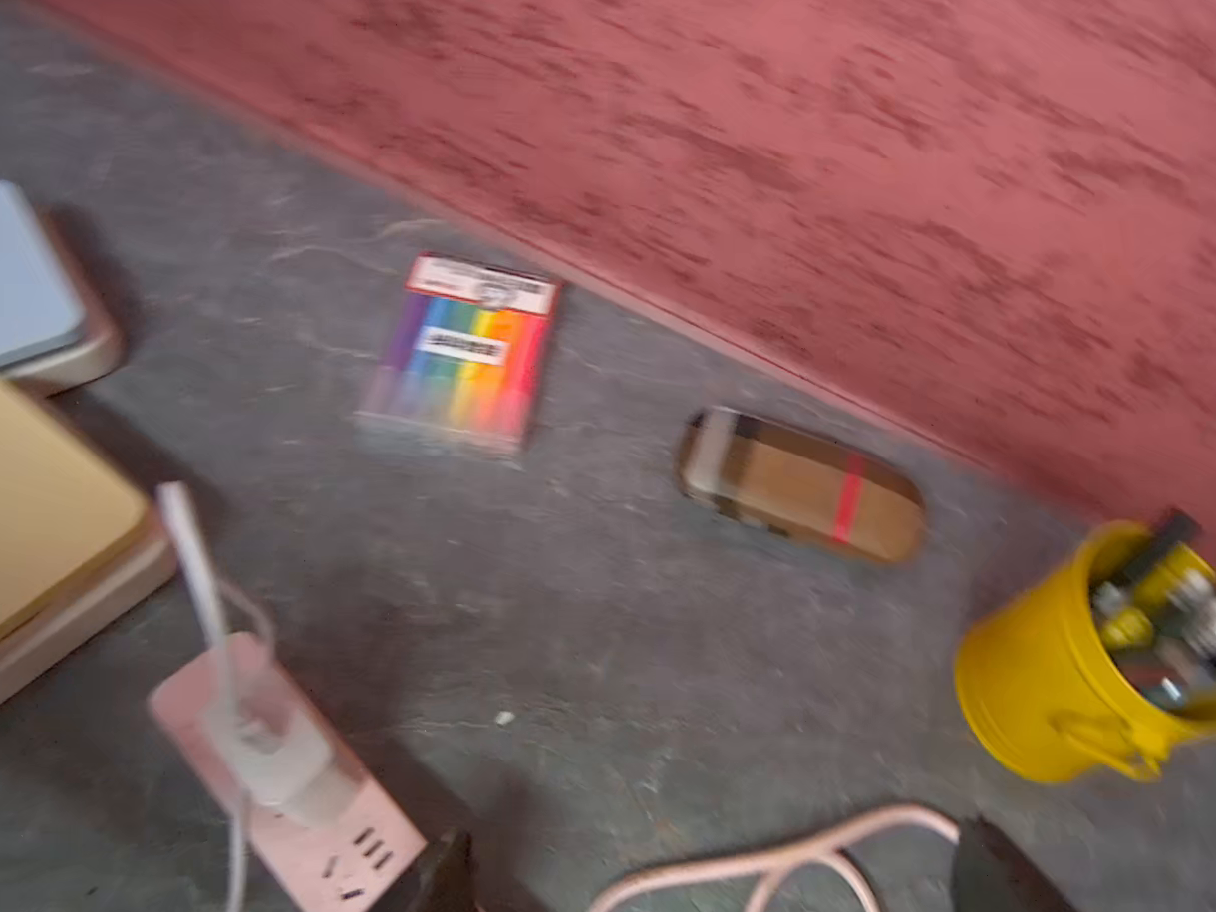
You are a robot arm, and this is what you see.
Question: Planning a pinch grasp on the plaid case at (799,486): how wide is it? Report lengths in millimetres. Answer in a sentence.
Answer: The breadth of the plaid case at (799,486) is about 65 mm.

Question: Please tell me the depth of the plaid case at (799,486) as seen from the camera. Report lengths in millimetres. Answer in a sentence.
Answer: The distance between the lens and the plaid case at (799,486) is 409 mm.

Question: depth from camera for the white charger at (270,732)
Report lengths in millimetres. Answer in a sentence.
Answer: The distance between the lens and the white charger at (270,732) is 228 mm.

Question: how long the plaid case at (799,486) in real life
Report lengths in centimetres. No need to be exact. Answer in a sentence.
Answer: The span of the plaid case at (799,486) along its longest direction is 16 cm.

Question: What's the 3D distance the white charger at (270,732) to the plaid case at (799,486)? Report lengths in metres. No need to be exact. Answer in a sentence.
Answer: The distance separating the white charger at (270,732) and the plaid case at (799,486) is roughly 0.28 m.

